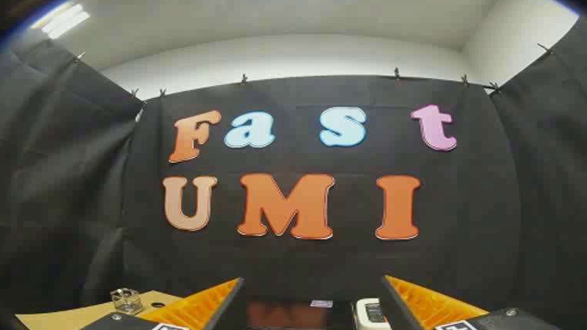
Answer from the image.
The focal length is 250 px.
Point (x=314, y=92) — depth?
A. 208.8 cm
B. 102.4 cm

B. 102.4 cm

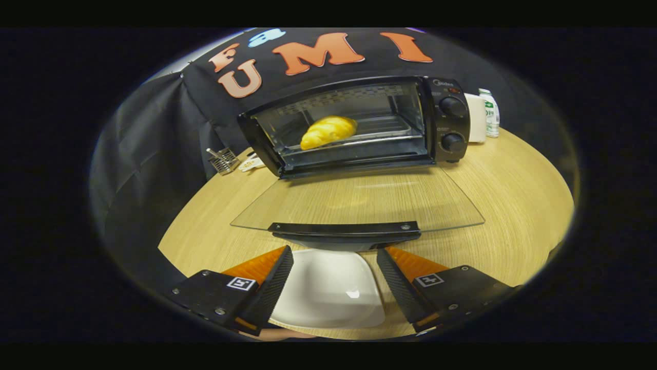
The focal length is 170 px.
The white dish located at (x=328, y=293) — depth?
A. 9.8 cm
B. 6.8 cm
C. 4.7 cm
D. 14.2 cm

D. 14.2 cm

